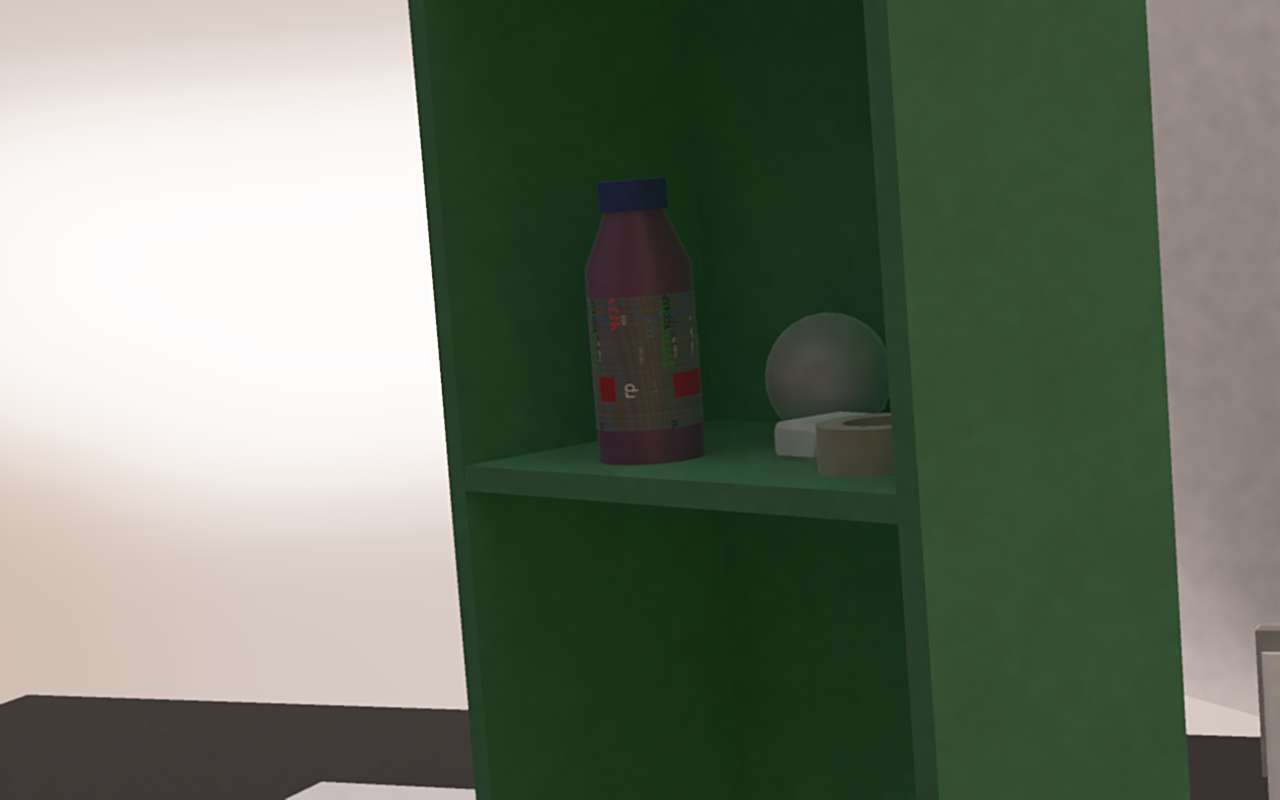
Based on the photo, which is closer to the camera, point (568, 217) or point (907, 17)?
point (907, 17)

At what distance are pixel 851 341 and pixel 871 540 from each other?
0.391 ft

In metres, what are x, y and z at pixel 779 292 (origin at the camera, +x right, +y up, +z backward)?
(0.067, 0.051, -1.193)

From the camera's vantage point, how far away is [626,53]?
46.88 inches

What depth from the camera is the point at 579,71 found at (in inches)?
46.08

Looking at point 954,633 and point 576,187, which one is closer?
point 954,633

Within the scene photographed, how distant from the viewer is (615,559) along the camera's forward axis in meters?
1.193

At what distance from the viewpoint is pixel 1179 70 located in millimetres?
5893

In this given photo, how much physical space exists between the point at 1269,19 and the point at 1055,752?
484.1cm

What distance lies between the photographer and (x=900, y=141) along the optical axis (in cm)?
92.1

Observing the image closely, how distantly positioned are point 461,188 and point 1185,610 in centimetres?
522.2

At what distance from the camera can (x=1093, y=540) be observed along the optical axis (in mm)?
1007

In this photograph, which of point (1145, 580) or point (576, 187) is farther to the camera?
point (576, 187)

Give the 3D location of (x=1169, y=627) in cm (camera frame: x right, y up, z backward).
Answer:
(22.1, -9.5, -104.4)

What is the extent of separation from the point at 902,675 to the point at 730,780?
0.129 m

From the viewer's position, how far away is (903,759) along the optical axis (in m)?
1.173

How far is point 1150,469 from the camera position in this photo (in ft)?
3.387
